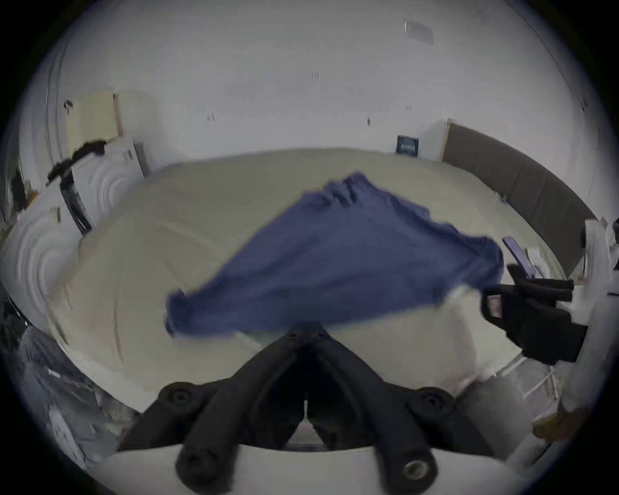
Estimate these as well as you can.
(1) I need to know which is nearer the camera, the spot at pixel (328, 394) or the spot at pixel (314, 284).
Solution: spot at pixel (328, 394)
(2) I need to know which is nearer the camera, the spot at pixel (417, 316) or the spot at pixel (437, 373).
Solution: spot at pixel (437, 373)
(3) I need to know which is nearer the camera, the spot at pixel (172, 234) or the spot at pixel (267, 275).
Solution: spot at pixel (267, 275)
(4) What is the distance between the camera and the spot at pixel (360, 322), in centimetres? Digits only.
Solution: 22.4
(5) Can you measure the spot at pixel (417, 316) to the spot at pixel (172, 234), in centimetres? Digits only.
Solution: 52.0
